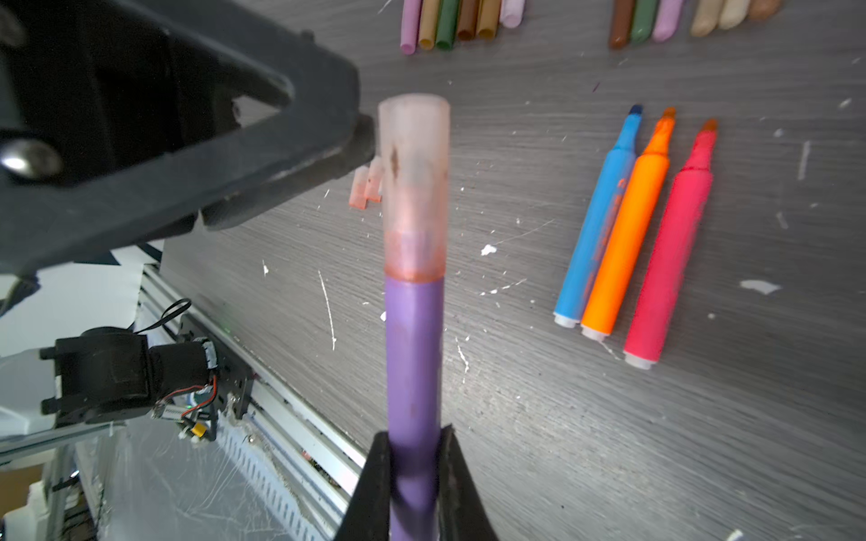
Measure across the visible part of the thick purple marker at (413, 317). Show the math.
Real span ≈ 1.3 cm
Endpoints: (386, 317), (442, 317)
Span in pixels = 442 - 386 = 56 px
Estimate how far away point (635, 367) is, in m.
0.17
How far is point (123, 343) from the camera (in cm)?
32.6
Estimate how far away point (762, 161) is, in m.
0.15
